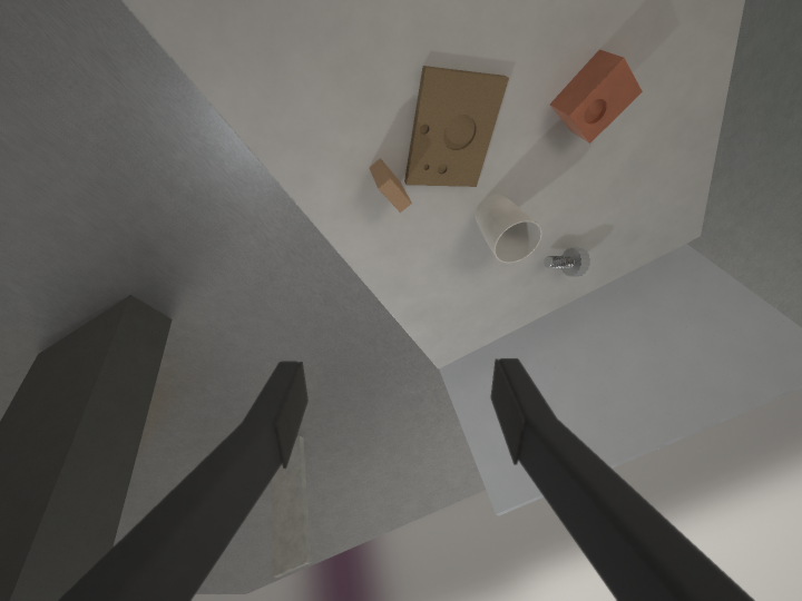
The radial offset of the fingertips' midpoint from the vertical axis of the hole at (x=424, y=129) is 13 cm.
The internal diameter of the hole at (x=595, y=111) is 3 cm.
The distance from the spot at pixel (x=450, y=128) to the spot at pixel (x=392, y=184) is 10 cm.
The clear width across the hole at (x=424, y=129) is 1 cm.
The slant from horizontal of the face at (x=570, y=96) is 90 deg.
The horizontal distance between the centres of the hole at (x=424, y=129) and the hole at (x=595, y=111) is 19 cm.
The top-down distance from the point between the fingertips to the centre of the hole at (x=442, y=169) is 17 cm.
